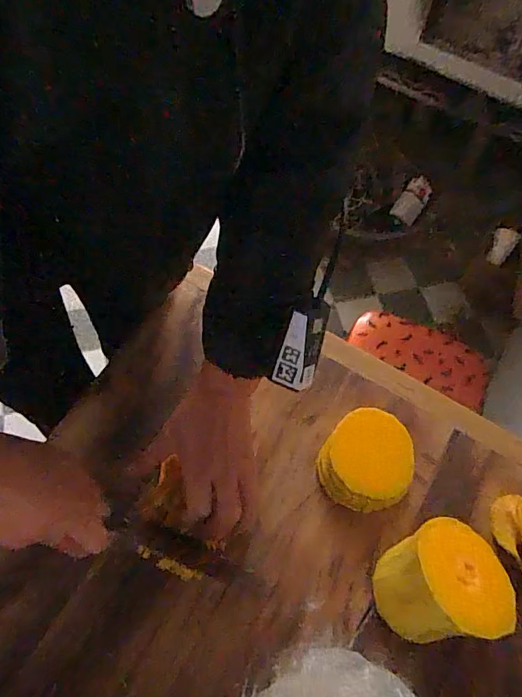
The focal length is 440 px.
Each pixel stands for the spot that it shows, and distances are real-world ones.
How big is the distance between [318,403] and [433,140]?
0.311 metres

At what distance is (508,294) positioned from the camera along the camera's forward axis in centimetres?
46.8

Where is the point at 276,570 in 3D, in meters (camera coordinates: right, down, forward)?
(0.015, 0.208, 0.395)

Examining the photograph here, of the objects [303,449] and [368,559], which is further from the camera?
[303,449]

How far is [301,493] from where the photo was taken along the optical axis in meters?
0.427

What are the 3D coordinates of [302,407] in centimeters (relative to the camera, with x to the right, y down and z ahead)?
(4.4, 6.5, 46.7)

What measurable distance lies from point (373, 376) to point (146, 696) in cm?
36.8

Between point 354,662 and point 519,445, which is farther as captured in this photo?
point 519,445

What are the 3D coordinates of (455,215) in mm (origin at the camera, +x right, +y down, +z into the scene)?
(213, -141, 508)

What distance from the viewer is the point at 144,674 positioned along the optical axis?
351 millimetres

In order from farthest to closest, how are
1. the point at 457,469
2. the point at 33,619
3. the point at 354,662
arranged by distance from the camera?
the point at 457,469
the point at 33,619
the point at 354,662

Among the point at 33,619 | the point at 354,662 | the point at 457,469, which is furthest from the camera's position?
the point at 457,469

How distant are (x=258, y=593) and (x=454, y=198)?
455mm

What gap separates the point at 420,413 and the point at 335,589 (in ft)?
0.649

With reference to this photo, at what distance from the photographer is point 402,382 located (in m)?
0.490

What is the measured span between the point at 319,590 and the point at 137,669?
17.1 cm

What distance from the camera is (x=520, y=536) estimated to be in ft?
1.373

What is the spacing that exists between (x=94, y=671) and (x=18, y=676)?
0.203 ft

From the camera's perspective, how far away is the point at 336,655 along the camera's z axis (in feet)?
1.109

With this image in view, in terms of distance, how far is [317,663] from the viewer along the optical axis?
336mm

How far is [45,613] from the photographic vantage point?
370mm

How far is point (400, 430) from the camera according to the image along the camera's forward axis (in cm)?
44.4

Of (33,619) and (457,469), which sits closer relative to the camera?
(33,619)
